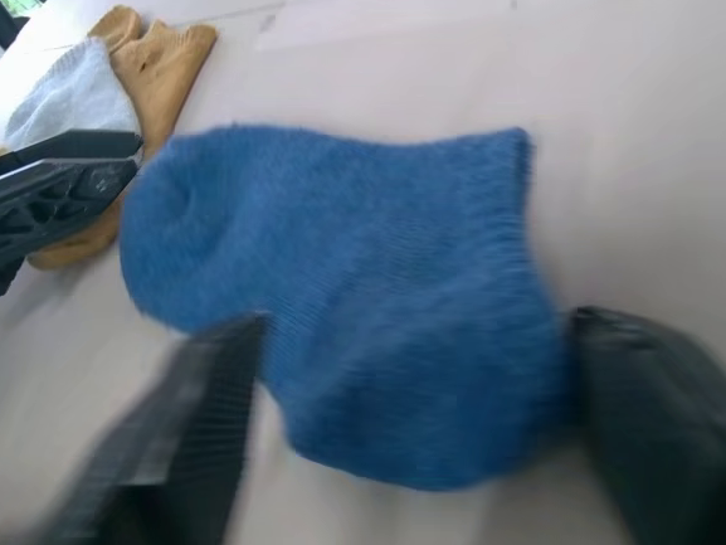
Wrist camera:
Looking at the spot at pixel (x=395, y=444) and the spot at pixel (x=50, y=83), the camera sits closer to the spot at pixel (x=395, y=444).
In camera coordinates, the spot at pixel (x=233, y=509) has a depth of 0.080 m.
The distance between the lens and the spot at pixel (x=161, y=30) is 0.284 m.
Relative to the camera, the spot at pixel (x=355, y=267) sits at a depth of 0.117 m.
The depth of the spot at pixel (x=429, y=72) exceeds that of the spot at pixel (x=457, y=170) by 0.041 m.
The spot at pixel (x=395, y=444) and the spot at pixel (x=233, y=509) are 0.031 m apart.
